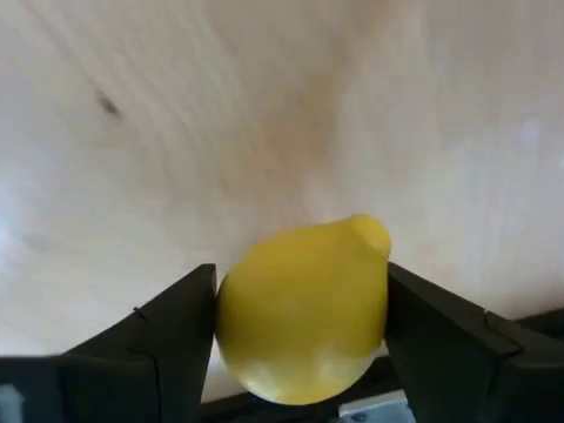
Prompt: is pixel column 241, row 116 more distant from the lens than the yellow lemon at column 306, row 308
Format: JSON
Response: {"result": true}

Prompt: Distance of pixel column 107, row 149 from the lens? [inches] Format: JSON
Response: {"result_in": 4.5}

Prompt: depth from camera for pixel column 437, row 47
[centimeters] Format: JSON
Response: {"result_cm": 10.8}

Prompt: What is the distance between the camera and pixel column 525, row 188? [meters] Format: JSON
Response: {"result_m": 0.154}

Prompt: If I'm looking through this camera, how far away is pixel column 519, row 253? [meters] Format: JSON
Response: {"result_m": 0.186}

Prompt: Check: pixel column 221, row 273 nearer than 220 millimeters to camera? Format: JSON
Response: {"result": true}

